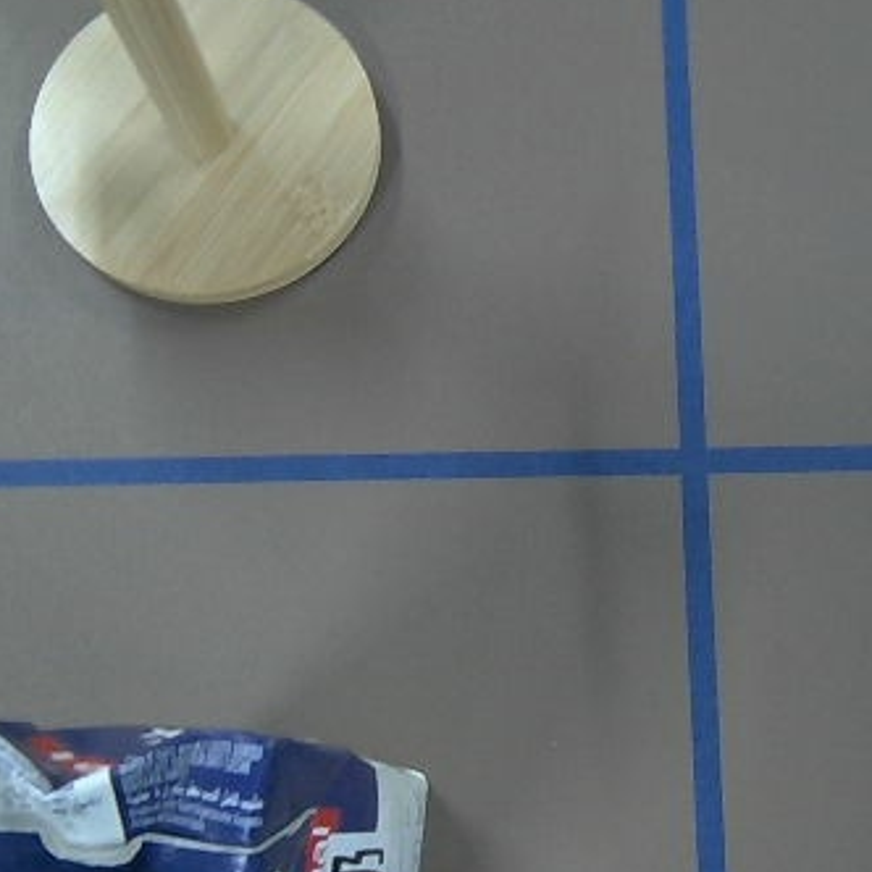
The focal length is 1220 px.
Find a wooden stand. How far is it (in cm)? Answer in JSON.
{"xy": [203, 124], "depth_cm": 43.3}
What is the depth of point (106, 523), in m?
0.44
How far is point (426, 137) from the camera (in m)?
0.47
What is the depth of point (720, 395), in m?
0.46
